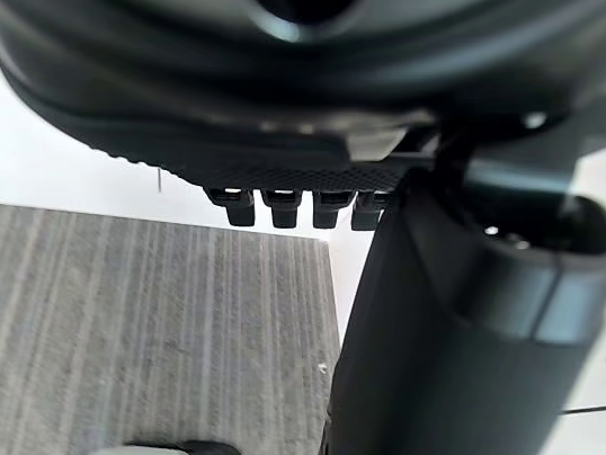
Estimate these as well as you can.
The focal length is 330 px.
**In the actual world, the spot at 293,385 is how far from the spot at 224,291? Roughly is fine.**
About 23 cm.

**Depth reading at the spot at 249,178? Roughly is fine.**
About 8 cm.

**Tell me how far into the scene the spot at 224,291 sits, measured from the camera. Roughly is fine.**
About 67 cm.

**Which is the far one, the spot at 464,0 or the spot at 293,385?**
The spot at 293,385.

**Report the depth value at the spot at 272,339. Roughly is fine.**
About 66 cm.

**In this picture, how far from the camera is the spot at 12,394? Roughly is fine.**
About 48 cm.

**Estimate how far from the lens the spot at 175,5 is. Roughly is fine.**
About 4 cm.

